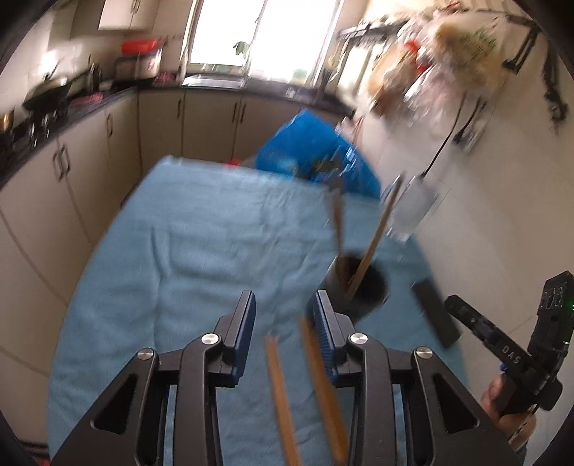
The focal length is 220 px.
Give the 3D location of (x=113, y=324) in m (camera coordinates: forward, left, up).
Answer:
(0.209, 0.225, -0.111)

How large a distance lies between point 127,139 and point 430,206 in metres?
1.611

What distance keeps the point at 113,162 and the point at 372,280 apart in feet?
4.733

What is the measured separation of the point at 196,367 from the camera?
63mm

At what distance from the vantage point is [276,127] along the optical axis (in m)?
1.277

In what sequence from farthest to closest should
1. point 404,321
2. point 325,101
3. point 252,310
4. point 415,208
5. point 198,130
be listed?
point 325,101 > point 198,130 > point 415,208 > point 404,321 > point 252,310

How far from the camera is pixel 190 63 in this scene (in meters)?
1.321

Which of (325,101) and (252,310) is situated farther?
(325,101)

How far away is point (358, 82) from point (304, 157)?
0.902 metres

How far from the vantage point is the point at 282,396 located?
0.712 feet

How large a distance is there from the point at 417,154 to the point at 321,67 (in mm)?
1289

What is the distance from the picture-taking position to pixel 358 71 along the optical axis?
1087mm

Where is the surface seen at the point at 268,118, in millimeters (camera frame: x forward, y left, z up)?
(1229, 102, 760)

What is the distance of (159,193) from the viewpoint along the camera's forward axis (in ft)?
1.300

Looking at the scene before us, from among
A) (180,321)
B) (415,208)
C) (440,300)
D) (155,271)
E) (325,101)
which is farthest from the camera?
(325,101)

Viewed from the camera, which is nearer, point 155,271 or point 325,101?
point 155,271

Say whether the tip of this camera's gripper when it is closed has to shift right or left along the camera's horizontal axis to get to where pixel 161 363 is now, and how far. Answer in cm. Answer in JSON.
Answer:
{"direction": "left", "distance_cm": 4.8}

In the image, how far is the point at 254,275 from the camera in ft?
1.094

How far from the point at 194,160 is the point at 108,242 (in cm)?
129.5

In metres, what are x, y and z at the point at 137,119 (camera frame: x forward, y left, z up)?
(1.095, 1.010, 0.824)

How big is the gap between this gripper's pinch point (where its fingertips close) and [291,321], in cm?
18.4

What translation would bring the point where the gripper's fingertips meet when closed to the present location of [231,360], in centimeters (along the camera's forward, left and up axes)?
(-5.7, 2.0, -1.1)

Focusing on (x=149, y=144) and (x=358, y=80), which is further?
(x=149, y=144)

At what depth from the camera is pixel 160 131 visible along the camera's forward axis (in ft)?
3.915

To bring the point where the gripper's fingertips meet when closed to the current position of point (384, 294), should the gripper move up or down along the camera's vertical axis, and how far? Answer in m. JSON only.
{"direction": "down", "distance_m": 0.032}

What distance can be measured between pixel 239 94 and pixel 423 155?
106.9cm

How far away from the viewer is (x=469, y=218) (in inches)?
17.81
